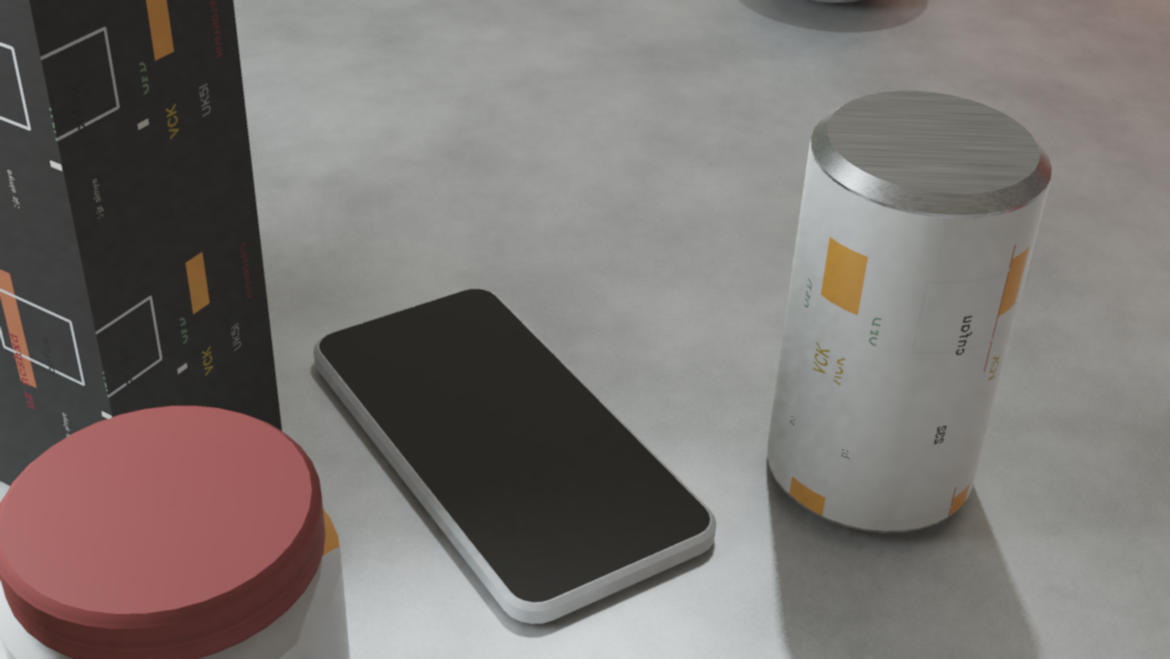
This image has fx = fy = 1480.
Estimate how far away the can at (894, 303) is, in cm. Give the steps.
True size: about 13.2 cm
Edge pixels: (839, 525), (946, 95)
Size in pixels = sqrt((946 - 839)^2 + (525 - 95)^2) = 443 px
Distance from the camera = focal length * true size / size in pixels = 1480 * 13.2 / 443 = 44.1 cm
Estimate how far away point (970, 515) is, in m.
0.466
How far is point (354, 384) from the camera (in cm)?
49.5
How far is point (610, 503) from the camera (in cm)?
45.2
